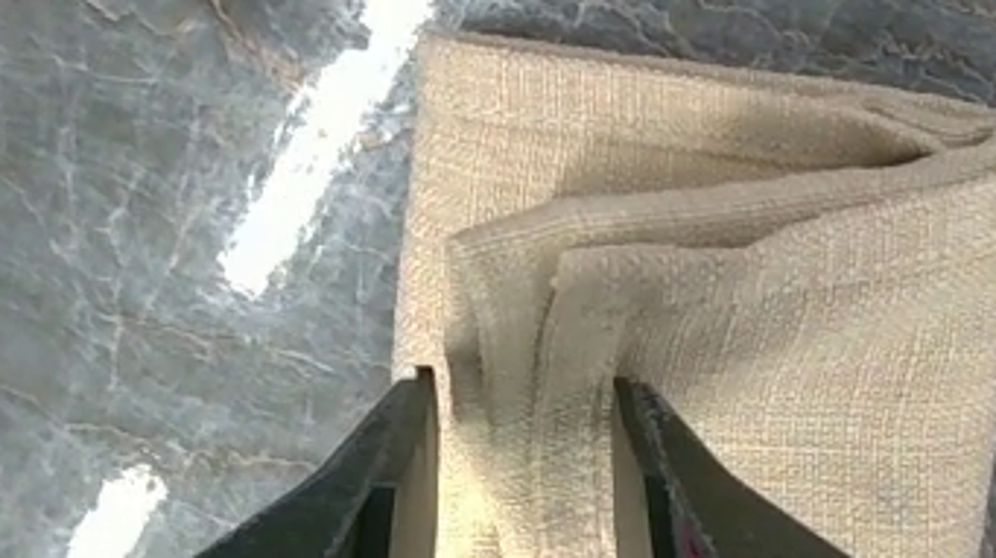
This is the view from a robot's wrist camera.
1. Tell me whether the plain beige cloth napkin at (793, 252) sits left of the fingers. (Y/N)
N
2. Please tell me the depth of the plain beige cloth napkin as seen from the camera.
about 14.1 cm
